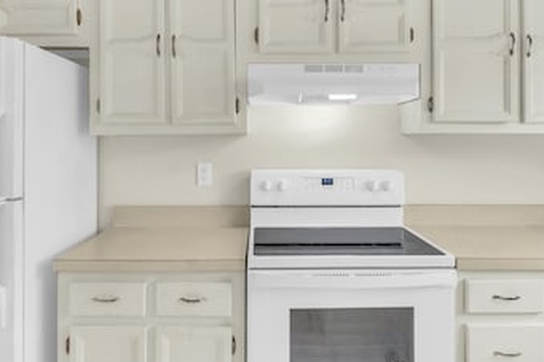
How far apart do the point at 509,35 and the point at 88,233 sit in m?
2.15

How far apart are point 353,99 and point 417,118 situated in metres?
0.33

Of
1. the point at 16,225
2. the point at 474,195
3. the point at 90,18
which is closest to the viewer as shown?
the point at 16,225

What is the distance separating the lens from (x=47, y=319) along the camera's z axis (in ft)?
6.83

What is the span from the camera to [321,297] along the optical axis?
81.6 inches

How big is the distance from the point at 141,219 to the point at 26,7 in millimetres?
1133

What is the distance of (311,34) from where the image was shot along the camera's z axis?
2365 millimetres

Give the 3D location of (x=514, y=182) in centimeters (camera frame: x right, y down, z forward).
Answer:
(125, 0, 278)

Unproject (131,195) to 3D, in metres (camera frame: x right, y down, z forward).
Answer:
(-0.71, 0.07, 2.74)

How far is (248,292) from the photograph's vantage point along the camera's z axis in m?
2.07

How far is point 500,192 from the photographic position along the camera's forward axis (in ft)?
9.13

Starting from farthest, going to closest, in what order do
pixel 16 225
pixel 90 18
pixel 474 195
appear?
pixel 474 195, pixel 90 18, pixel 16 225

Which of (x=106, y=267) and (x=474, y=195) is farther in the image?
(x=474, y=195)

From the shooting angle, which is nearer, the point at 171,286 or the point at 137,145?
the point at 171,286

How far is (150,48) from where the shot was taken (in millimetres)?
2360

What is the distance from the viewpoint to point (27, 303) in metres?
1.91

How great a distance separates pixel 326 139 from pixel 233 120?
1.88ft

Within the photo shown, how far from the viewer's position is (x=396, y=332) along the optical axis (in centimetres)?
210

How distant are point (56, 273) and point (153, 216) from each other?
69cm

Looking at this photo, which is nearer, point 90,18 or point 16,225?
point 16,225

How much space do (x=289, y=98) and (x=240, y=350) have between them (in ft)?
3.35

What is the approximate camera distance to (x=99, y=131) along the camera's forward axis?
2.40 m

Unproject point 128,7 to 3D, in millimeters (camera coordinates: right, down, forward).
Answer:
(-644, -782, 2351)
